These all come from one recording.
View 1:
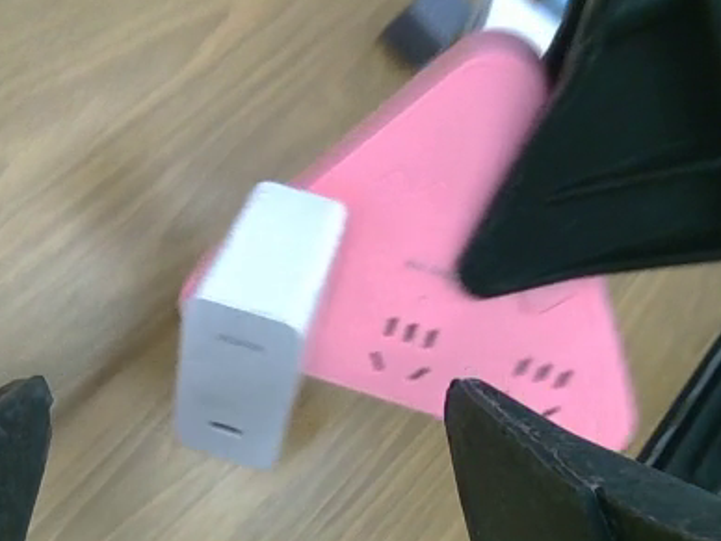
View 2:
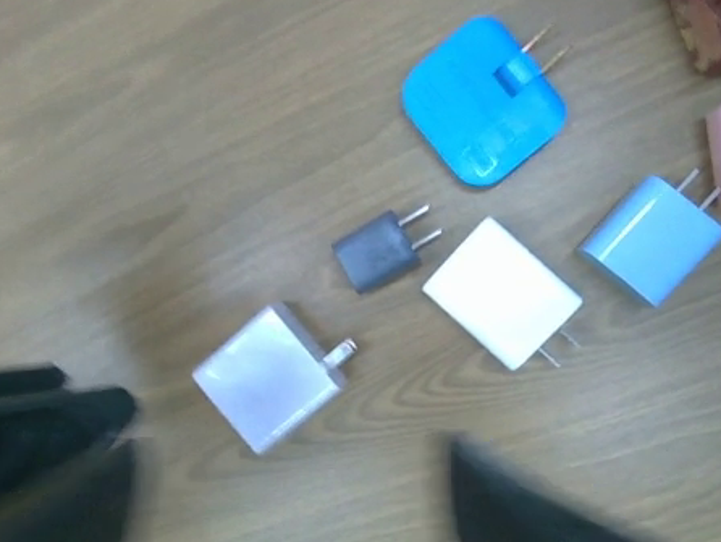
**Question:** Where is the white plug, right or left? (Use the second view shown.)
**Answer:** Right

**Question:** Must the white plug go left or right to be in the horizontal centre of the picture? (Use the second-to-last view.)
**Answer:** Right

